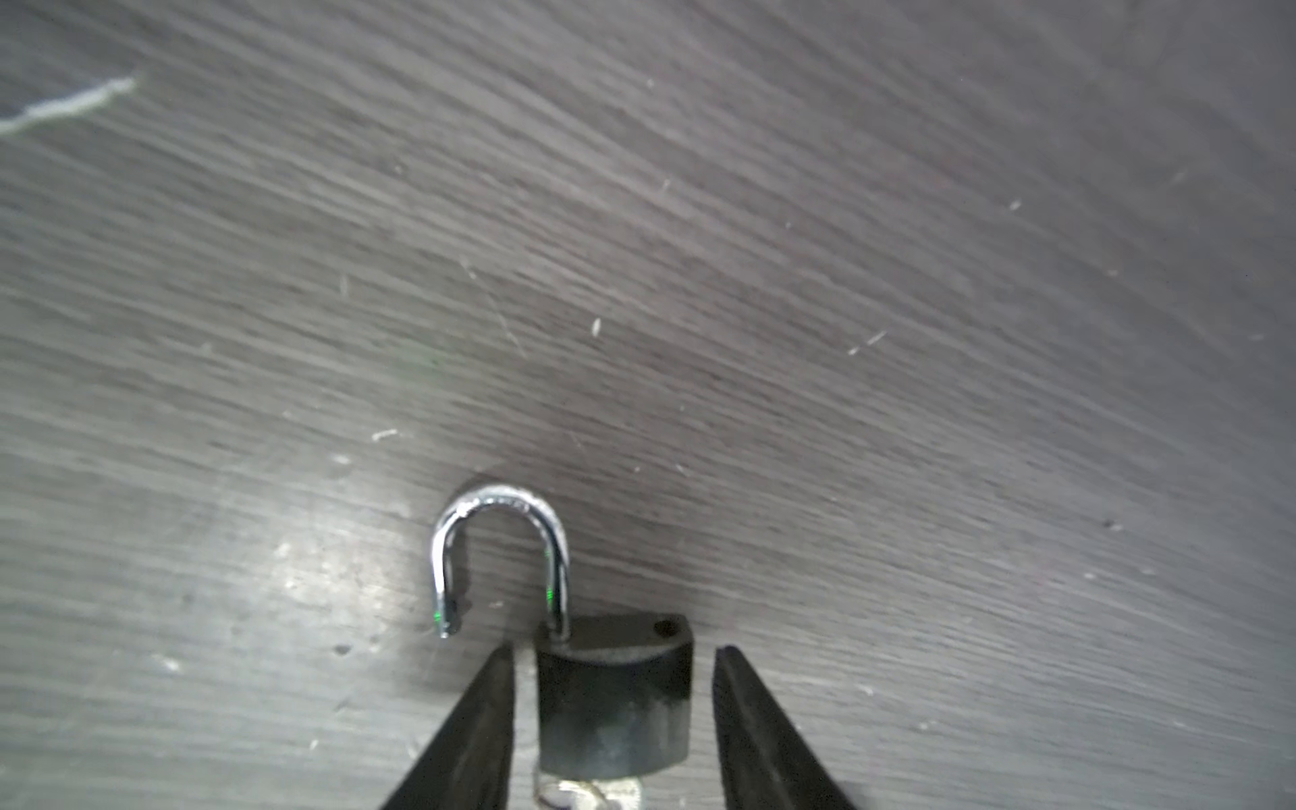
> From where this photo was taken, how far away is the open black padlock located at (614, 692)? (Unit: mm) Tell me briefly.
I'd estimate 85 millimeters.
